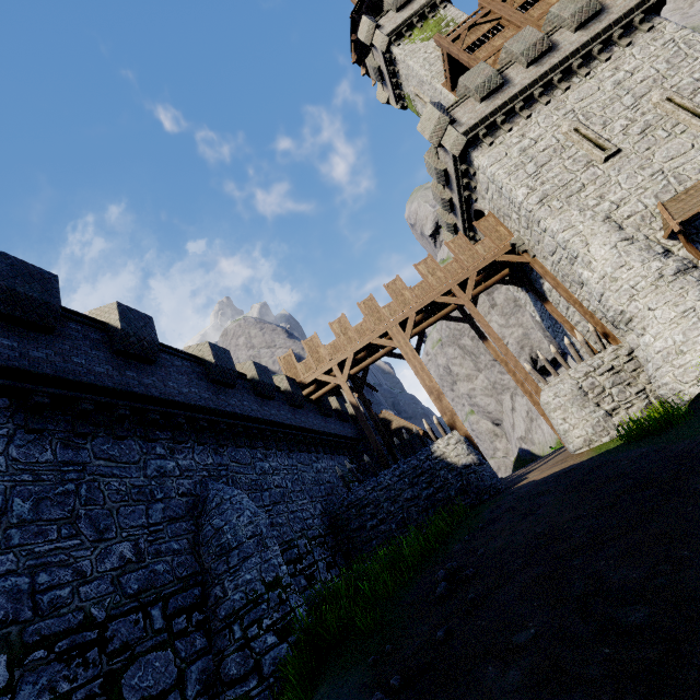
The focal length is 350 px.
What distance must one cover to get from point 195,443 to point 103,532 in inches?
167

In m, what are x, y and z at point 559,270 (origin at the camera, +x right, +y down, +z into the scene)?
(9.85, -3.73, 16.45)

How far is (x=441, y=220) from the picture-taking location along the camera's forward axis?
25.5 metres

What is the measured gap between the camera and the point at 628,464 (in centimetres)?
839

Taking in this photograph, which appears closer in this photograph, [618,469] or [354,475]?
[618,469]

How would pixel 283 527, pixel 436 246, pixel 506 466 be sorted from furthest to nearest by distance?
pixel 436 246, pixel 506 466, pixel 283 527

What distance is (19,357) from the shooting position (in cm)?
796

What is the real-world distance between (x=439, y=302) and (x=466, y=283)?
239cm

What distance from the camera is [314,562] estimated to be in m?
14.0

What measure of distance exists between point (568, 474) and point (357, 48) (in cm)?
3775

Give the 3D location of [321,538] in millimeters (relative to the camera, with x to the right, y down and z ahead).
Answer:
(-1272, 8280, 15359)

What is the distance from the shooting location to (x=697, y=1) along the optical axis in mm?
46156

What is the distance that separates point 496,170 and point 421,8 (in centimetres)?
1923

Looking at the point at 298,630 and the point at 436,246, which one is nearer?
the point at 298,630

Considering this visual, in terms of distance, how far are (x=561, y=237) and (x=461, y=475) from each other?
11.0 metres

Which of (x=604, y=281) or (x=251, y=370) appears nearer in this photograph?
(x=604, y=281)

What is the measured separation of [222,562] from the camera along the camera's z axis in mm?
9477

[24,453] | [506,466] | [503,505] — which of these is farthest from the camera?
[506,466]

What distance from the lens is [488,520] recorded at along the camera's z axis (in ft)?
34.5

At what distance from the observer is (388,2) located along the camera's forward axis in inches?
1054

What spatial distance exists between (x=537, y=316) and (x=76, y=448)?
78.5 feet

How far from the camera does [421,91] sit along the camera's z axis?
86.4 ft

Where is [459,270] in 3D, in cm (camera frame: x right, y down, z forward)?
(602, -434, 1916)
